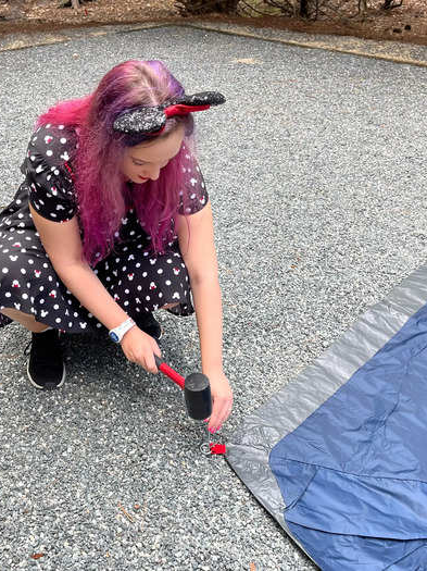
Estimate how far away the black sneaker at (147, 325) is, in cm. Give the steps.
Opposite edges: (137, 314), (160, 337)
Real size across the line of sight ≈ 9.1 cm
Apparent size = √((160 - 137)² + (337 - 314)²) = 33 px
Focal length ≈ 600 px
Distance = focal length · real size / apparent size = 600 · 9.1 / 33 = 165.5 cm
